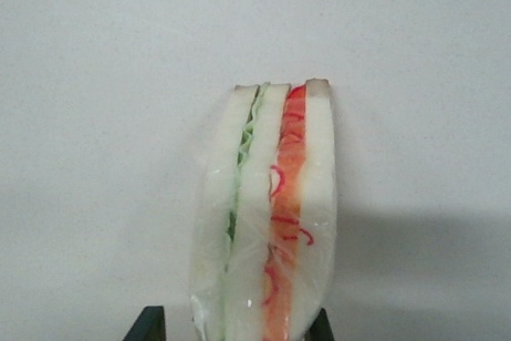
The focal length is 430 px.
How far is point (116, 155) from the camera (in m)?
0.220
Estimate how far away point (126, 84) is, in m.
0.215
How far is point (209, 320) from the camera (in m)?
0.134
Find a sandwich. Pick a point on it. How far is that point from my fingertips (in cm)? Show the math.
Where the fingertips would meet: at (236, 326), depth: about 16.3 cm
Sandwich: at (266, 249), depth: about 13.7 cm
Ahead = object depth - fingertip depth = 13.7 - 16.3 = -2.6 cm
Right of the fingertips: about 1.1 cm
Down from the fingertips: about -3.3 cm
Distance = sqrt(ahead^2 + right^2 + down^2) = sqrt((-2.6)^2 + 1.1^2 + (-3.3)^2) = 4.3 cm
